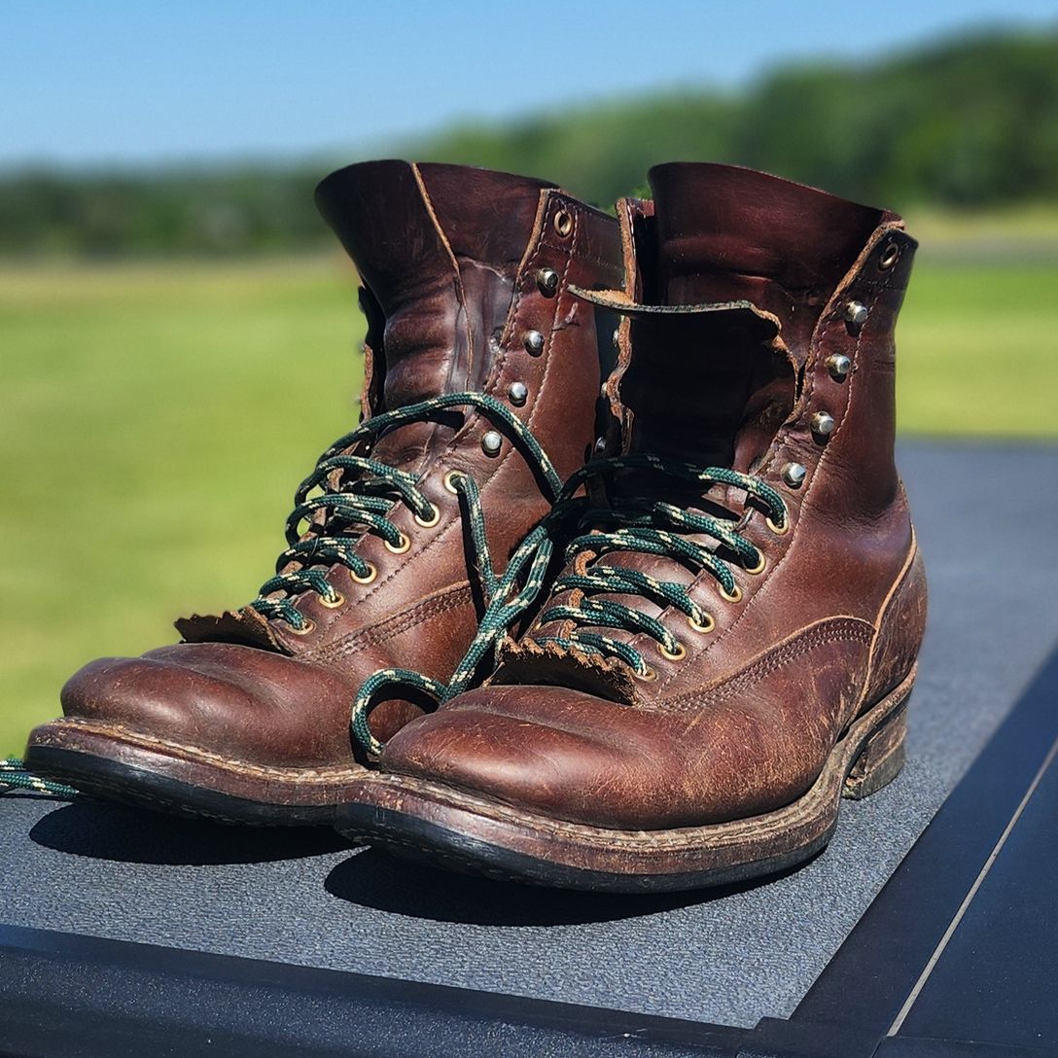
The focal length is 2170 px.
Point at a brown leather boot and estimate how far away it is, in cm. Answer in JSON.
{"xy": [701, 573], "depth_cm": 77.8}
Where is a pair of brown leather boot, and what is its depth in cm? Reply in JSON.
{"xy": [566, 547], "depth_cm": 83.0}
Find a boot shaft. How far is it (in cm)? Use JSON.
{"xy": [769, 329], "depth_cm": 76.6}
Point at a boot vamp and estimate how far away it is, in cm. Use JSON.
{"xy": [648, 741], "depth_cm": 72.2}
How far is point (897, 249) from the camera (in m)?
0.80
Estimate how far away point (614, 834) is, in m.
0.71
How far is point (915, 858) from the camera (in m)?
0.78
